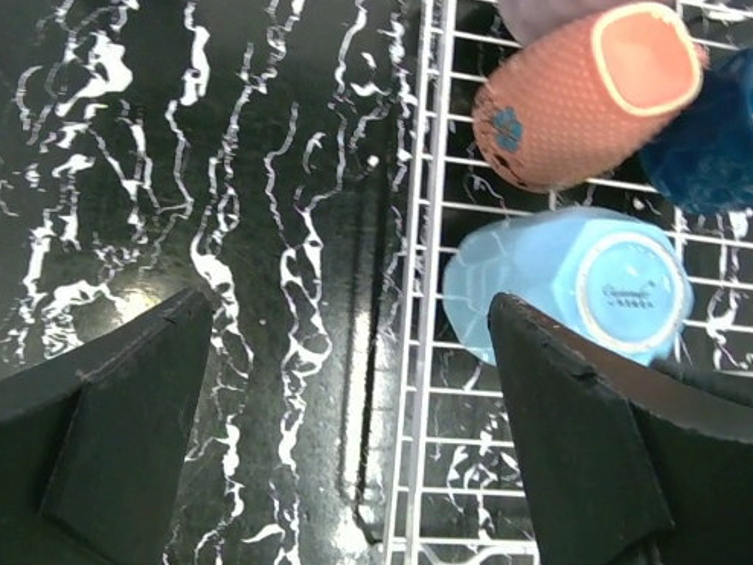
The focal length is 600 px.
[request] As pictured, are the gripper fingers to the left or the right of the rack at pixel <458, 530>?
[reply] Left
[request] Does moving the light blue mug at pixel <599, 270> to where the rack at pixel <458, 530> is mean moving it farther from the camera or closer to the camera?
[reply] Farther
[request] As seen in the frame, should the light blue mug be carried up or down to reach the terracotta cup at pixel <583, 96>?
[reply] Up
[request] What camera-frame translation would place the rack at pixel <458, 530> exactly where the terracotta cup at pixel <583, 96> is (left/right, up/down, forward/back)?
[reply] Right 3.8 centimetres, up 24.5 centimetres, back 10.5 centimetres
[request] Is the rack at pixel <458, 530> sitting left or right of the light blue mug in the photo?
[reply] Left
